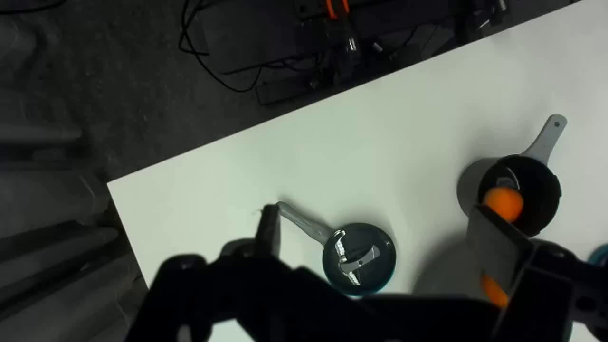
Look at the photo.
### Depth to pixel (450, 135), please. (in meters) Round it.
Maybe 0.56 metres.

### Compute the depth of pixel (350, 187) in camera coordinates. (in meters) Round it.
It's about 0.57 metres away.

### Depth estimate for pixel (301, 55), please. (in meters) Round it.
Its depth is about 0.54 metres.

